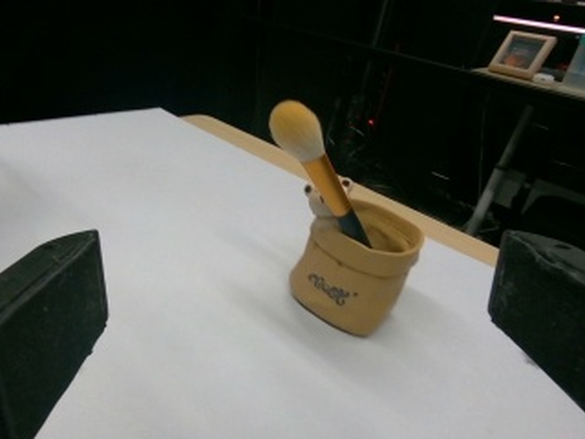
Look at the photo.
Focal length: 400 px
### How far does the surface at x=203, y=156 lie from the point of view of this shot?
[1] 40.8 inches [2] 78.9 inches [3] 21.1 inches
[3]

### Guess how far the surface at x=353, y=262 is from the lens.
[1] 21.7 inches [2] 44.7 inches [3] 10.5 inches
[3]

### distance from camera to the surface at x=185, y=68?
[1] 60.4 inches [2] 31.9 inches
[1]

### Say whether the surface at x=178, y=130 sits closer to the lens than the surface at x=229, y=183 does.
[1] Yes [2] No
[2]

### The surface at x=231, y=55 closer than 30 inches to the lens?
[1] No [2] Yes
[1]

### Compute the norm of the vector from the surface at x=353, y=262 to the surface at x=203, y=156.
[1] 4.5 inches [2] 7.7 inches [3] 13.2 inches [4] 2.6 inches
[3]

